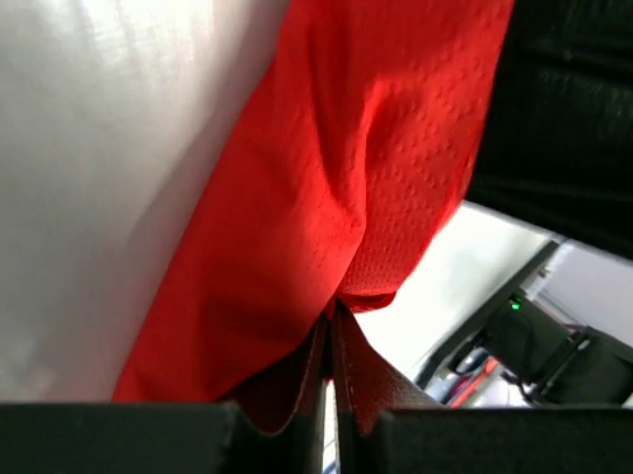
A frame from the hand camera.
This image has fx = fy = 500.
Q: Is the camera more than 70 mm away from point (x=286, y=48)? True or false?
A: true
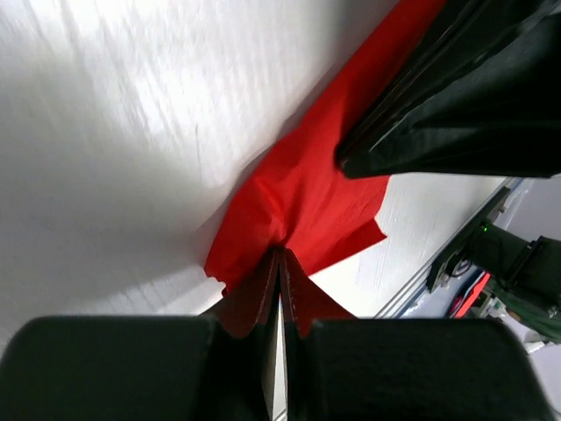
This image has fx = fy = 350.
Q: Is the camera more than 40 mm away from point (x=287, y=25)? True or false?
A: true
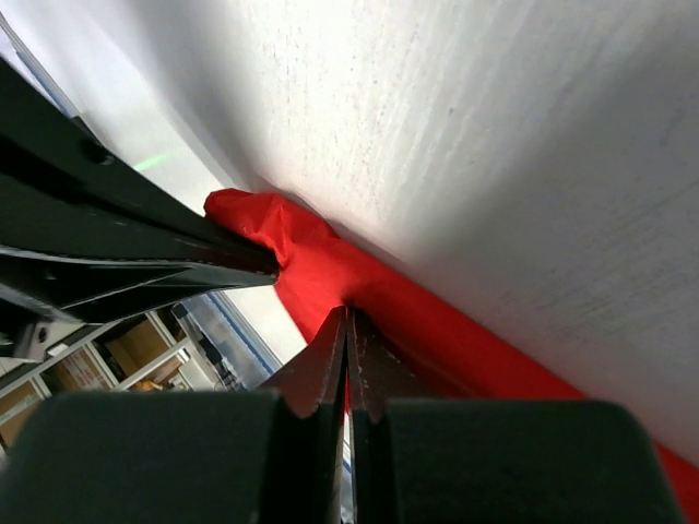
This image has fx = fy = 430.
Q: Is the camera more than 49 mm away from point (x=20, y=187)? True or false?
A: true
